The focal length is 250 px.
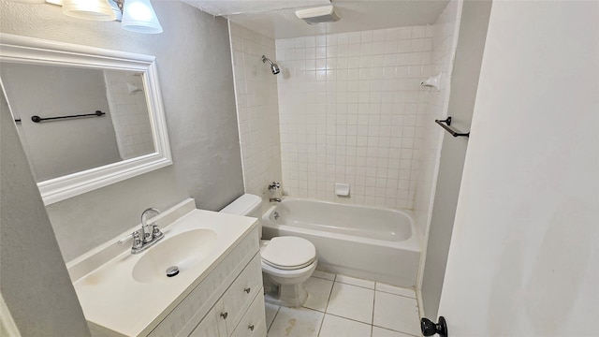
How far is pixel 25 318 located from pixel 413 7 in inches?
84.7

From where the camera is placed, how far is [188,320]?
94 cm

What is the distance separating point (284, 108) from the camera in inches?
105

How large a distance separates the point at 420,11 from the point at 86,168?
2.15 m

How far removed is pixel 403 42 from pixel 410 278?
6.49 ft

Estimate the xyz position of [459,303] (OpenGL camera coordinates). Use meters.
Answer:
(0.36, -0.31, -0.57)

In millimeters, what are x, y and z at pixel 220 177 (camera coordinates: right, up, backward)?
(-586, -66, -1854)

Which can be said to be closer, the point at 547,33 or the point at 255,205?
the point at 547,33

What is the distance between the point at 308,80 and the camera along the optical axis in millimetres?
2520

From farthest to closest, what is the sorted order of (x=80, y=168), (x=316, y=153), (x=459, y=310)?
1. (x=316, y=153)
2. (x=80, y=168)
3. (x=459, y=310)

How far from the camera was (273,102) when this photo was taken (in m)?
2.57

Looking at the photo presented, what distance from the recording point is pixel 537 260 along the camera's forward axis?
30cm

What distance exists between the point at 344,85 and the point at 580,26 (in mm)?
2287

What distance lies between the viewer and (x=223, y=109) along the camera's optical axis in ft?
6.02

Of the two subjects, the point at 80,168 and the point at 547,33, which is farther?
the point at 80,168

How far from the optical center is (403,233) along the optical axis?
244 cm

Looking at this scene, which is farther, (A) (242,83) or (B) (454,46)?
(A) (242,83)

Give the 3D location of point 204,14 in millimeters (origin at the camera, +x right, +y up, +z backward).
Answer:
(-611, 990, -1609)

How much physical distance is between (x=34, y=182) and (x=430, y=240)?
185 centimetres

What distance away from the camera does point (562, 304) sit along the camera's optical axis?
0.26 metres

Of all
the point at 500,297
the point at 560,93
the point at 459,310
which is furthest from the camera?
the point at 459,310

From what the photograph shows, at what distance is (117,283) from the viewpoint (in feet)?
3.19

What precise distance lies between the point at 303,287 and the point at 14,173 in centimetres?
200
